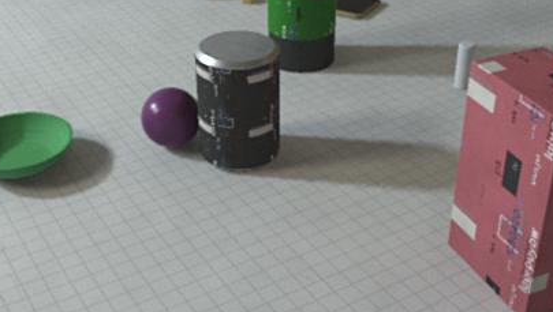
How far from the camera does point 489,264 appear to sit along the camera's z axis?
60.4cm

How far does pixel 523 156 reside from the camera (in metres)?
0.54

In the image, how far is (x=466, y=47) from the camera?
0.85 m

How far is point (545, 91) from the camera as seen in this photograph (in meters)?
0.53

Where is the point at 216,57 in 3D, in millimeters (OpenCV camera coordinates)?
(-50, -83, 690)

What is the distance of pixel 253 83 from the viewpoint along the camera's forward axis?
693 mm

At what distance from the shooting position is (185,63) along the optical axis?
36.70 inches

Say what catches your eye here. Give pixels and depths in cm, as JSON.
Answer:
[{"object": "cylinder", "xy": [464, 64], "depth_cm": 85.8}, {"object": "can", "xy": [238, 100], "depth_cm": 69.8}]

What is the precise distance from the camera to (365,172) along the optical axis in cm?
74.1

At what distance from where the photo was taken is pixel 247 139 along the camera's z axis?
2.363 ft
